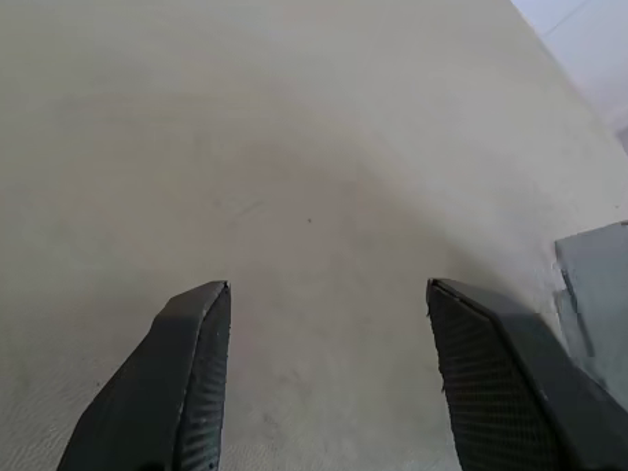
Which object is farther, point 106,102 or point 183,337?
point 106,102

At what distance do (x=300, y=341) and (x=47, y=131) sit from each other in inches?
3.35

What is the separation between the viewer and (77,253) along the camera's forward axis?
4.67 inches

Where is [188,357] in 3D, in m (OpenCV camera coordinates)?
(-0.017, 0.016, 0.071)

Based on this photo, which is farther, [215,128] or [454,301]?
[215,128]

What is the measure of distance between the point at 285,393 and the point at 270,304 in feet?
0.082

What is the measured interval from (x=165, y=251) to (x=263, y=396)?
1.70 inches

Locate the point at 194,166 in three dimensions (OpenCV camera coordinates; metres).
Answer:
(-0.035, -0.020, 0.158)

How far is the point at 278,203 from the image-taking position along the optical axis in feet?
0.567

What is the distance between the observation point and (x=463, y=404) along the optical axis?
0.088 metres

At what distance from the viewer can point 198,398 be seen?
0.070 m

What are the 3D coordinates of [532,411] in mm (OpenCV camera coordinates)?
(26, 21, 65)

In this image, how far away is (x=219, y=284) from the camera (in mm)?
103

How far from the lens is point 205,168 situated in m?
0.161

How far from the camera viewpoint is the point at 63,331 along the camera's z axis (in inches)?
4.22

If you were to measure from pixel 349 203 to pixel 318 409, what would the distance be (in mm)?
84

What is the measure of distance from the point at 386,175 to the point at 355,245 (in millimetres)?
53

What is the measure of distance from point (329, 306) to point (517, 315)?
0.285 feet

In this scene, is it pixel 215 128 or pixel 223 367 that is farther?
pixel 215 128

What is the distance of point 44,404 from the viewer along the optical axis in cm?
9.8

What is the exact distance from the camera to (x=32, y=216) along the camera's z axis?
11.7 cm

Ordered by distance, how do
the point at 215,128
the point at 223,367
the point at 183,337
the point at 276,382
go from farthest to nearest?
1. the point at 215,128
2. the point at 276,382
3. the point at 223,367
4. the point at 183,337

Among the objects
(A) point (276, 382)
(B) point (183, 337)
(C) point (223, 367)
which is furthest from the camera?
(A) point (276, 382)
